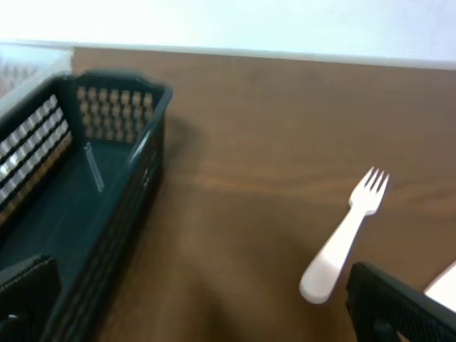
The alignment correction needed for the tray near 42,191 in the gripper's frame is 0.156 metres left and 0.073 metres down.
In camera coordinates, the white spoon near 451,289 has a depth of 0.234 metres.
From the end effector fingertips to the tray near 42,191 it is 0.258 metres.
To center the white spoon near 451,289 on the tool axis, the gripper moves 0.192 metres right and 0.109 metres down.
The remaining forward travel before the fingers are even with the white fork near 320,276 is 0.112 metres.
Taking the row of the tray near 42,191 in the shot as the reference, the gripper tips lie below it.
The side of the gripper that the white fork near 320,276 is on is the right.
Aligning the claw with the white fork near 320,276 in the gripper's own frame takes 0.093 metres right and 0.104 metres down.
